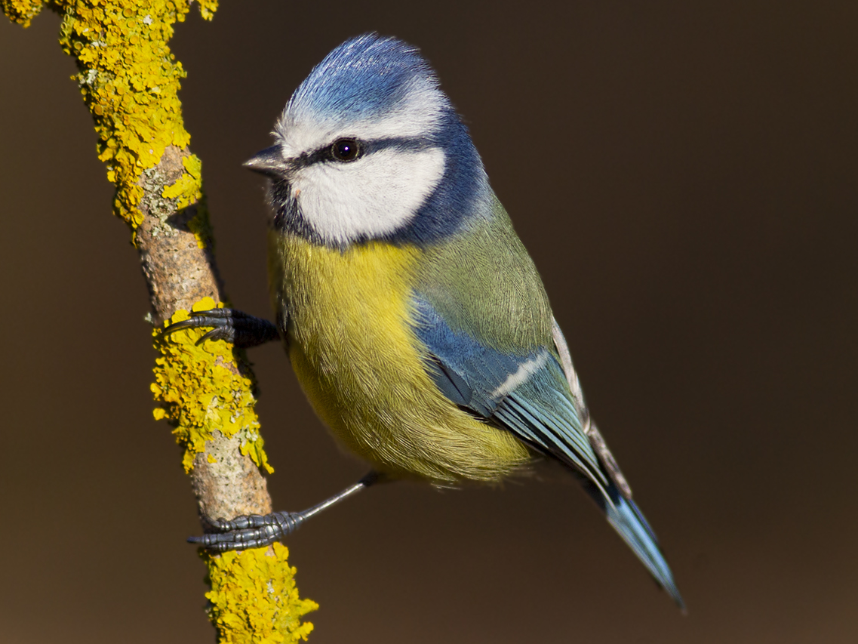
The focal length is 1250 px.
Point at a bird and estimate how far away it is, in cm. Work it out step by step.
Location: (409, 299)
Edges: (309, 77), (683, 608)
Size in the image = √((683 − 309)² + (608 − 77)²) = 649 px
Physical size ≈ 10.5 cm
Distance from the camera = focal length × physical size / size in the image = 1250 × 10.5 / 649 = 20.2 cm
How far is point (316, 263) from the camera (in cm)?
19.9
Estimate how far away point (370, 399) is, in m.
0.20
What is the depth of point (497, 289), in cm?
21.3
